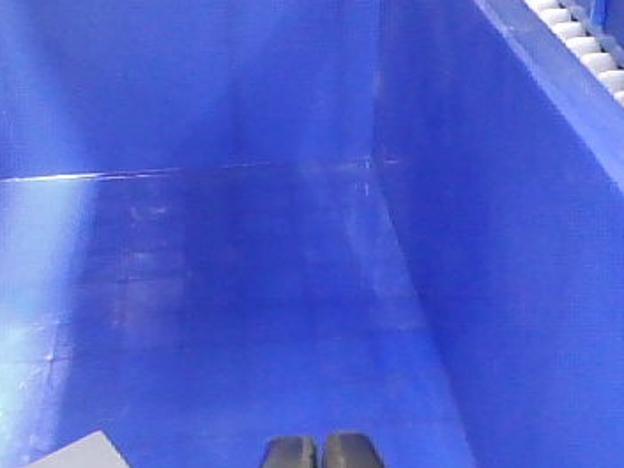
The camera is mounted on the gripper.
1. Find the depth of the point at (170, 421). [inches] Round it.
It's about 15 inches away.
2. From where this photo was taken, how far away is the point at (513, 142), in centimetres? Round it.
Depth: 30 centimetres.
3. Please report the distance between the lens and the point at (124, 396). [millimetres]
400 millimetres from the camera.
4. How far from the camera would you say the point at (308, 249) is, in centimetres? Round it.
Depth: 50 centimetres.
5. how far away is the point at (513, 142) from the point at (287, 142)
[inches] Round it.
I'd say 11 inches.
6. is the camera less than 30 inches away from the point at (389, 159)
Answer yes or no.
Yes
